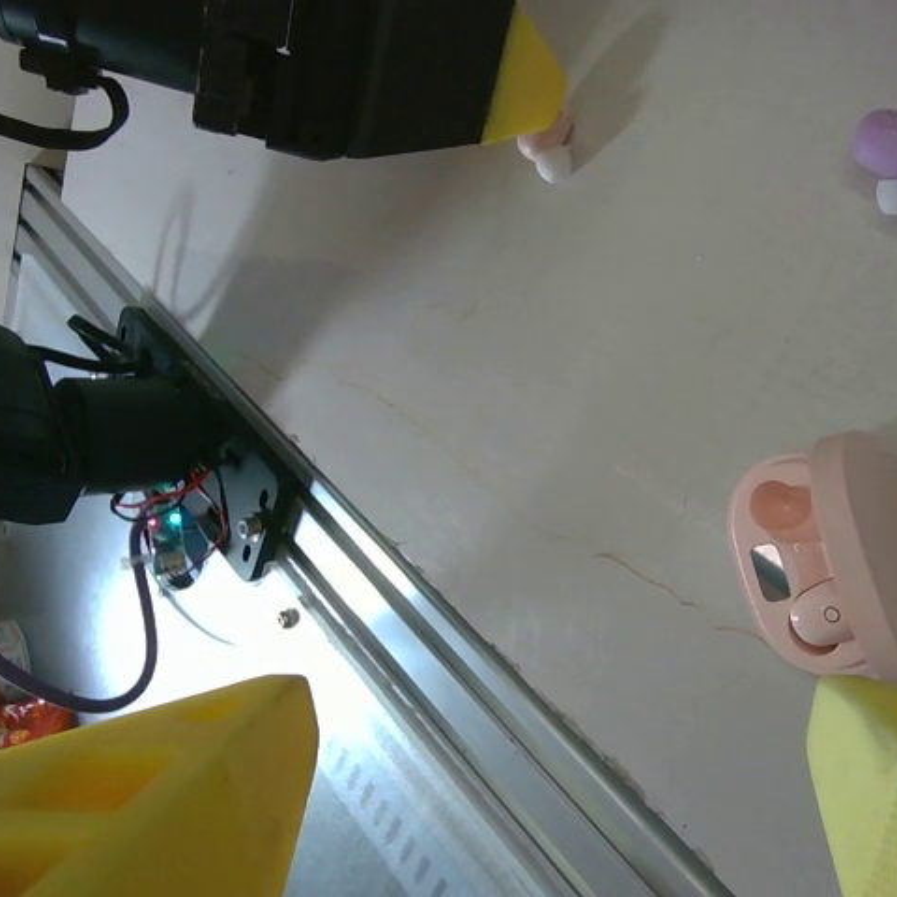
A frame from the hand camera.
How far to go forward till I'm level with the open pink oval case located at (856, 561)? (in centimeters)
5.7 cm forward.
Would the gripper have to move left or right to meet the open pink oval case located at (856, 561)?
Easy: right.
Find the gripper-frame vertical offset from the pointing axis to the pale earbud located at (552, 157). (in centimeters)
It's 4.8 cm up.
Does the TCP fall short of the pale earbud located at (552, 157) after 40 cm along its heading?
nope
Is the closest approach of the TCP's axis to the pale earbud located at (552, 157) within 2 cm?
nope
